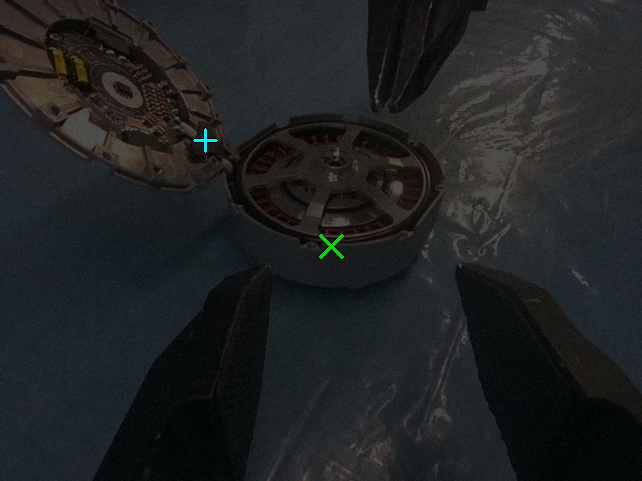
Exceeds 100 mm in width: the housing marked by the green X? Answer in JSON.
{"result": false}
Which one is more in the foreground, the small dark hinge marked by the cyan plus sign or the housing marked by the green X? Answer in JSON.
{"result": "housing"}
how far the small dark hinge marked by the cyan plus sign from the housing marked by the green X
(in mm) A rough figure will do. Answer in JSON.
{"result_mm": 72}
